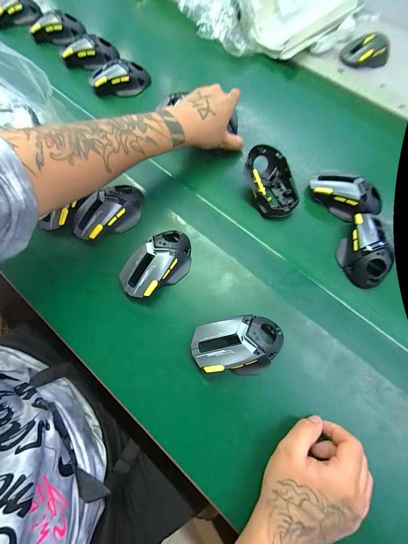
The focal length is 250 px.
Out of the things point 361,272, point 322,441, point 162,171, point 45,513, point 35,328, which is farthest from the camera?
point 35,328

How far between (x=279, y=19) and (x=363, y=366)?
68.4 centimetres

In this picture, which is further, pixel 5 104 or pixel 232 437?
pixel 5 104

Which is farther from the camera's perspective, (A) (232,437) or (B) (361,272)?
(B) (361,272)

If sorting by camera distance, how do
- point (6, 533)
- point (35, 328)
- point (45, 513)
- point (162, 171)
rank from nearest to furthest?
point (6, 533), point (45, 513), point (162, 171), point (35, 328)

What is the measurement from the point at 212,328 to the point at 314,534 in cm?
22.0

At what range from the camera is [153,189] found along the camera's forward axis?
442 mm

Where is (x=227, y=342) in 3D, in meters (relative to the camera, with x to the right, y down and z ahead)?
(0.029, 0.089, 0.322)

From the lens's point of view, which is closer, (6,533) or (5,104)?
(6,533)

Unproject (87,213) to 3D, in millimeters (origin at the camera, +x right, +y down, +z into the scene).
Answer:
(-179, -90, 392)

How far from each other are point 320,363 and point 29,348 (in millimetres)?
475

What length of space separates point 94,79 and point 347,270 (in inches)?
22.39

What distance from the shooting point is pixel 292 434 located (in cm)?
28.4

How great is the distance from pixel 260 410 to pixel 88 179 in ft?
1.166

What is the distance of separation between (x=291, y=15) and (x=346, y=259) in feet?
1.787

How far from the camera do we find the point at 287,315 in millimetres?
356

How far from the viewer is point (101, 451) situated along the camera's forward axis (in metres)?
0.371

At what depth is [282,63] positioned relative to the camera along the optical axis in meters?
0.527

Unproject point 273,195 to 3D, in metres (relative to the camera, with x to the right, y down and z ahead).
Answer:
(0.116, -0.126, 0.423)

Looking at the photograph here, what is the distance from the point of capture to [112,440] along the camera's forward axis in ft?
1.328

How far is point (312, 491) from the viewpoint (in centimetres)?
24.5

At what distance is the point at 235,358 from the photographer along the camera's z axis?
310 millimetres

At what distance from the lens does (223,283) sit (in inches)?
14.80
